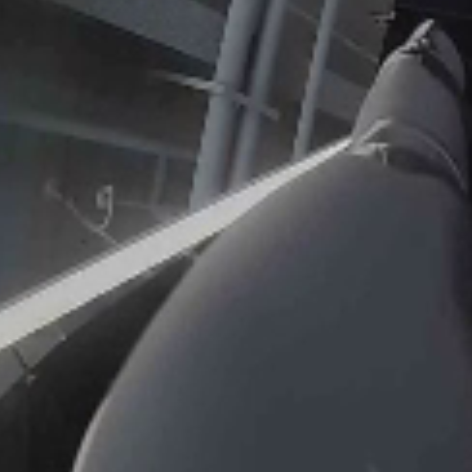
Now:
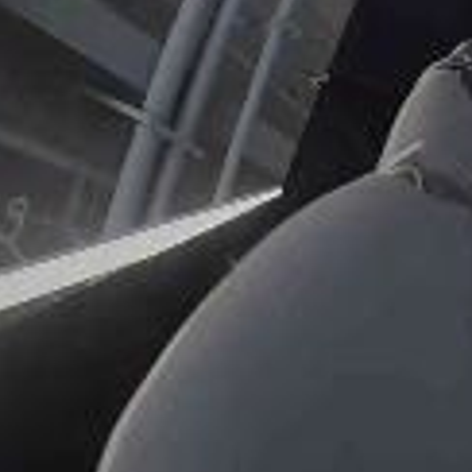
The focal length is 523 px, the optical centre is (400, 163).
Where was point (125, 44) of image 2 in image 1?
[190, 21]
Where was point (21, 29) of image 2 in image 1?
[86, 26]
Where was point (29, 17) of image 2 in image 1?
[92, 13]
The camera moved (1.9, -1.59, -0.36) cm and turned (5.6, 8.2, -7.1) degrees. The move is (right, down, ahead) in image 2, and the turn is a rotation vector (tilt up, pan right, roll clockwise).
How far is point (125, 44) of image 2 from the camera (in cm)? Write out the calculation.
Same point in image 1: (190, 21)
Lens distortion: too large to triangulate
Depth ≈ 238.7 cm
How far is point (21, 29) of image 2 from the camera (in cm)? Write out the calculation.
Same point in image 1: (86, 26)
Lens distortion: too large to triangulate
Depth ≈ 193.4 cm
